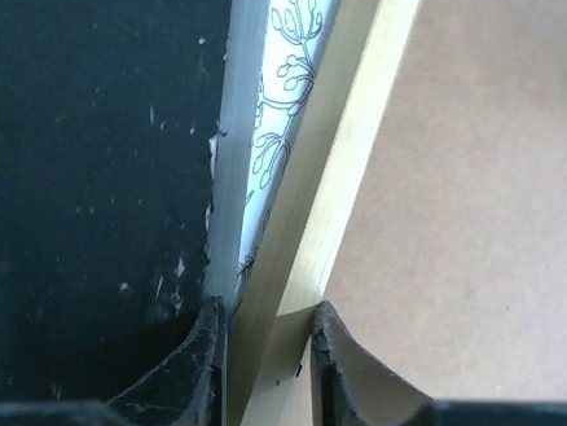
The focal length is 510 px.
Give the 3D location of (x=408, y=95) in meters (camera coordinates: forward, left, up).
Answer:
(0.172, -0.042, 0.039)

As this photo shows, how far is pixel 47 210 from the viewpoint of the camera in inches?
3.84

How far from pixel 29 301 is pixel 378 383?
69 mm

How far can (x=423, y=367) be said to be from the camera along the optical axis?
20.0cm

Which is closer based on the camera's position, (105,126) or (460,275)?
(105,126)

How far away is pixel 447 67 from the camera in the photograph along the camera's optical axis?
184 mm

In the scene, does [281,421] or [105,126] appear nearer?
[105,126]

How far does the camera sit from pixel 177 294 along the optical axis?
126 millimetres

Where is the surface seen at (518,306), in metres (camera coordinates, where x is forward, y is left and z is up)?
(0.245, -0.115, -0.046)

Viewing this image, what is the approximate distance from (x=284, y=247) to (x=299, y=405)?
5.2 cm

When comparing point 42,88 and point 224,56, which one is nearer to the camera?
point 42,88

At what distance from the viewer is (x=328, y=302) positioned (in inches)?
5.74

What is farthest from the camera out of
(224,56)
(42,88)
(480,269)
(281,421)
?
(480,269)

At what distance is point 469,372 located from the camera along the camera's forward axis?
8.77 inches

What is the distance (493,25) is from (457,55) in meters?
0.025

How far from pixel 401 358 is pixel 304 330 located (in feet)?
0.283

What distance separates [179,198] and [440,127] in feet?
0.352

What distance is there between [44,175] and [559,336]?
286mm

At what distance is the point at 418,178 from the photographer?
0.592 feet

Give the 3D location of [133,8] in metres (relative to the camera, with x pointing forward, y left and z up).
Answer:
(0.103, 0.030, 0.040)

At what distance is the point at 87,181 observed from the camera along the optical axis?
0.102 metres

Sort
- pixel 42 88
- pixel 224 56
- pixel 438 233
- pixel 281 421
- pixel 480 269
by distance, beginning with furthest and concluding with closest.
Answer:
pixel 480 269, pixel 438 233, pixel 281 421, pixel 224 56, pixel 42 88

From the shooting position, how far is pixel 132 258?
114 millimetres
